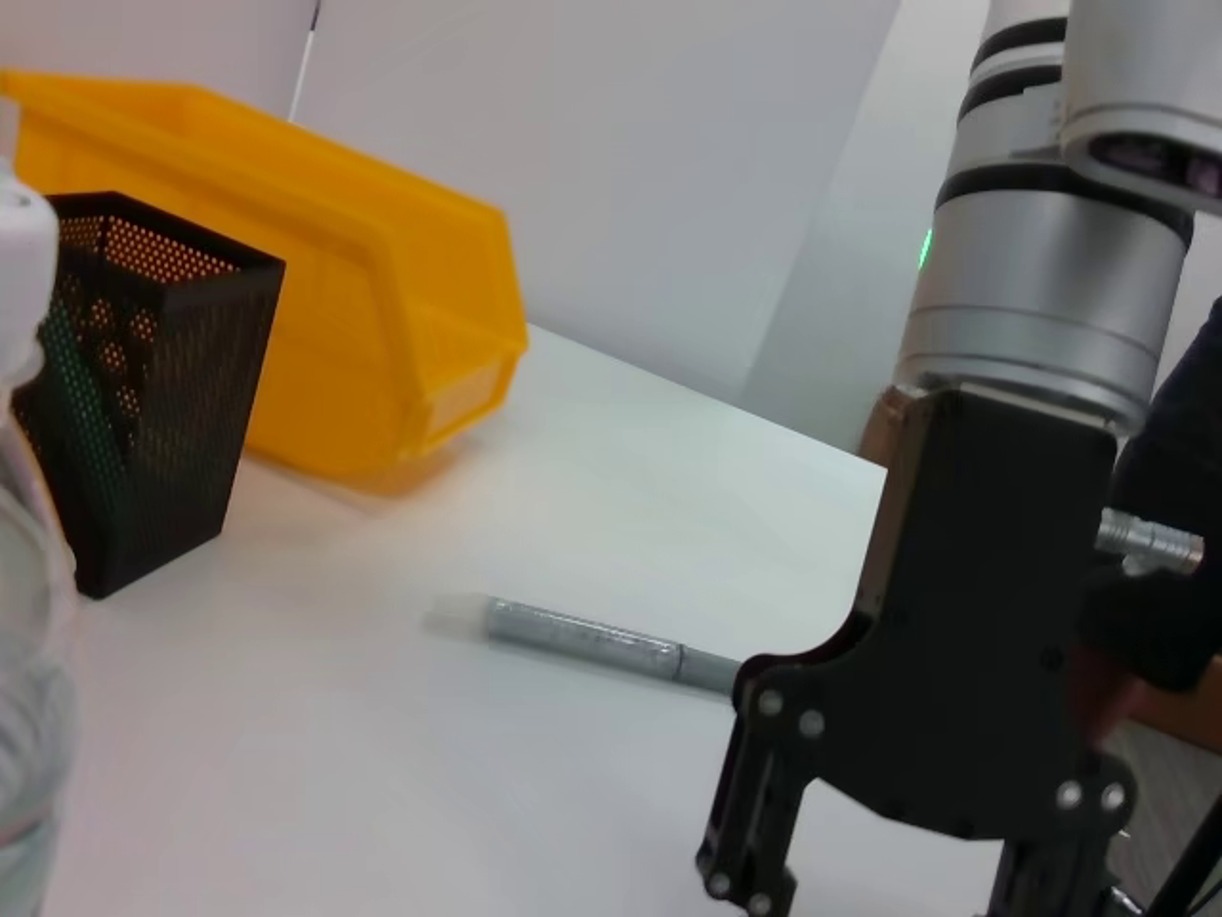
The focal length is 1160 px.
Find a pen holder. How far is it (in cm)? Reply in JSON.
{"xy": [134, 423], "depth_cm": 35.3}
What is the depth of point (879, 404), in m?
2.57
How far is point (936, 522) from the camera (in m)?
0.24
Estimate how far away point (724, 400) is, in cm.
89.4
